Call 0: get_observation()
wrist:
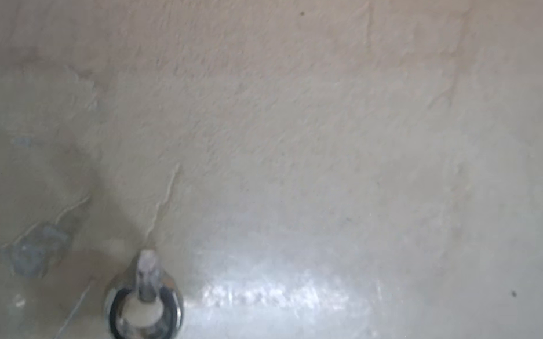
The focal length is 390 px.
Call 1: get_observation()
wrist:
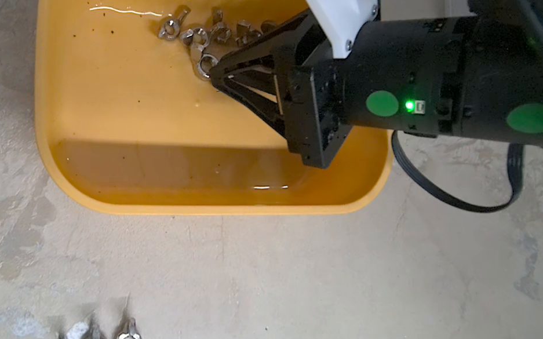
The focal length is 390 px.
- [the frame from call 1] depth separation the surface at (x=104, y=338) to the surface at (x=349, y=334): 4.3in
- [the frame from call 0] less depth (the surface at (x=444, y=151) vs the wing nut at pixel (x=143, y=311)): the wing nut at pixel (x=143, y=311)
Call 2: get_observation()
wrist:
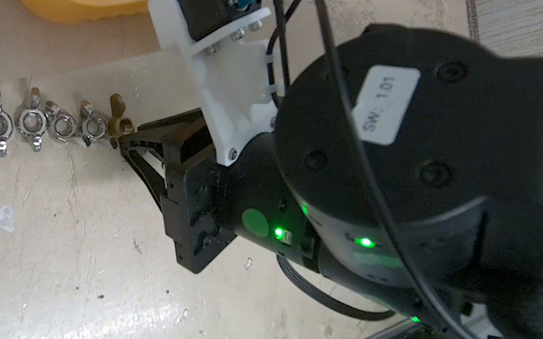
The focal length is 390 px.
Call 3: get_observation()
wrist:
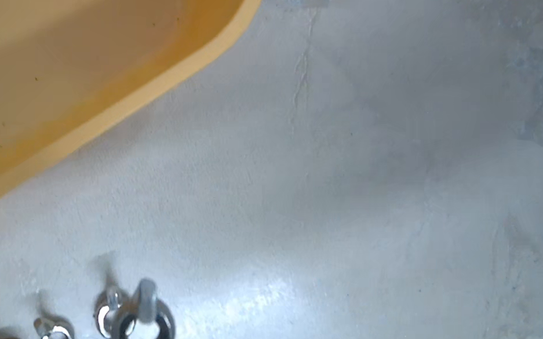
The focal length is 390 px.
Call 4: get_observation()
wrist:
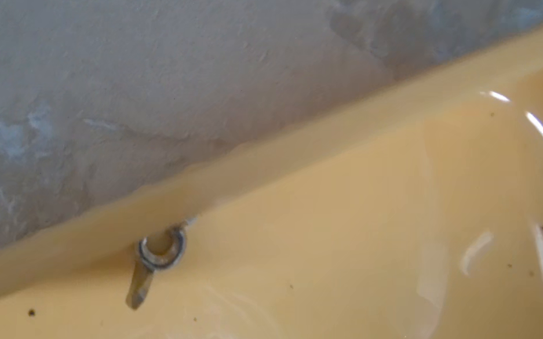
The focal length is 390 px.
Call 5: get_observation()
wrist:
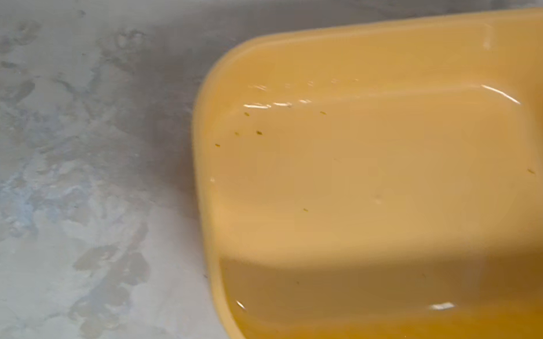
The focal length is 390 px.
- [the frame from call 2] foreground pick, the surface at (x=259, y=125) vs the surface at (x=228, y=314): the surface at (x=259, y=125)
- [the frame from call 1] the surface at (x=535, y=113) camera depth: 7.9in
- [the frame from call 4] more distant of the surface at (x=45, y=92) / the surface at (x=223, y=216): the surface at (x=223, y=216)
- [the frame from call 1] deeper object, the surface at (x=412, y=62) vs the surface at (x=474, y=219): the surface at (x=474, y=219)
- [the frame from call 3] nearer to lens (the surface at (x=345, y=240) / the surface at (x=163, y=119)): the surface at (x=163, y=119)
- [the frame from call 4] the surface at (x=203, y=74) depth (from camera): 4.6in
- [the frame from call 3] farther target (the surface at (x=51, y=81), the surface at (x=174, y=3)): the surface at (x=174, y=3)
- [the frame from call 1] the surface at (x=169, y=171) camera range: 11.2in
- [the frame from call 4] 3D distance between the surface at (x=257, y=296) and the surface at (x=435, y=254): 2.3in
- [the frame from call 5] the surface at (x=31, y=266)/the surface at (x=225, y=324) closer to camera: the surface at (x=225, y=324)
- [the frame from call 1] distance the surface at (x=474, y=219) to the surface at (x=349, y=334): 6.7in
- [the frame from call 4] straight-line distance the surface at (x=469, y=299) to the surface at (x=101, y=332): 4.7in
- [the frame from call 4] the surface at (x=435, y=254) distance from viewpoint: 5.8in
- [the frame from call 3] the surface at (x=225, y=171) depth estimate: 8.0in
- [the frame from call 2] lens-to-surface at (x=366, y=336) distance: 19.6in
